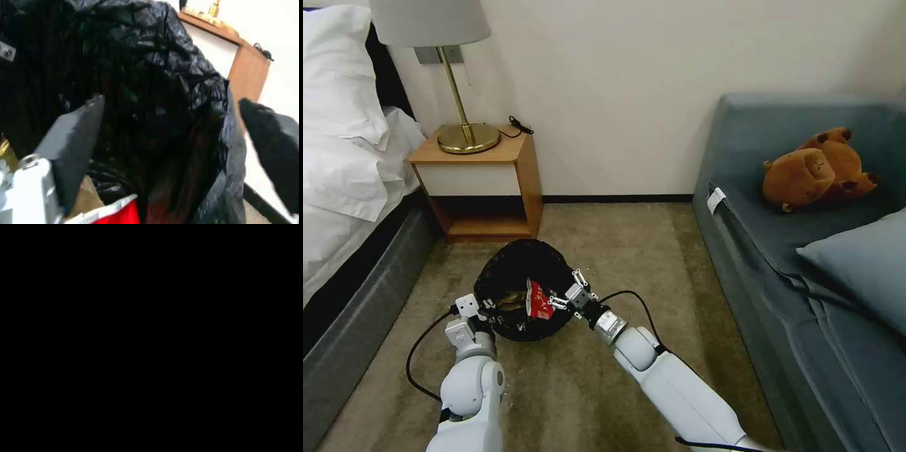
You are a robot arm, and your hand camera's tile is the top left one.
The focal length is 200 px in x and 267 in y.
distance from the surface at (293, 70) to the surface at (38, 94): 855 mm
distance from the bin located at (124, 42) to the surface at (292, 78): 784 mm
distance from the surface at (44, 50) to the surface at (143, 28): 109 mm
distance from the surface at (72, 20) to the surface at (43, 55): 46 mm
